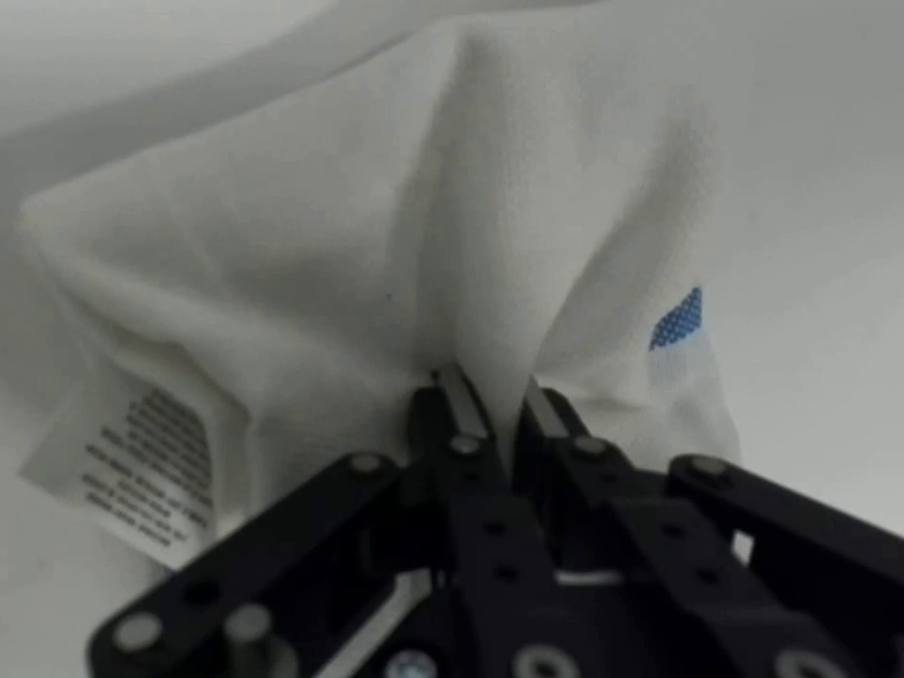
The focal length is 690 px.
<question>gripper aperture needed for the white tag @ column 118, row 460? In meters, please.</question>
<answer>0.043</answer>
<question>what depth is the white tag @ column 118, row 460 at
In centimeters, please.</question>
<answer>16.2</answer>
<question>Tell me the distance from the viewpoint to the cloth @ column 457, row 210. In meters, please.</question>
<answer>0.152</answer>
